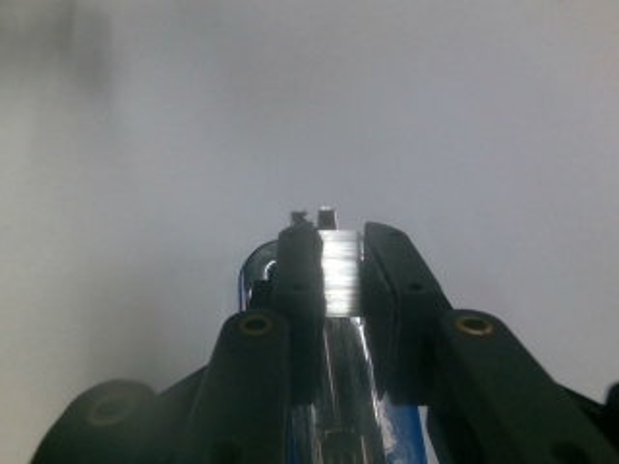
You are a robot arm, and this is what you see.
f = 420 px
Which of the spot at pixel 244,115 and the spot at pixel 256,314 is the camera farther from? Tell me briefly.
My answer is the spot at pixel 244,115.

Please report the distance between the lens and the spot at pixel 463,60. Tell me briefly.
I'd say 231mm.

Is the spot at pixel 20,339 further back in the scene than the spot at pixel 147,31? Reply YES or NO.
NO

Give me the depth of the spot at pixel 511,350. Tell me briefly.
Maybe 63mm.

How far is the spot at pixel 583,258 from where the picture was taken? Tell me briefly.
Approximately 169mm.

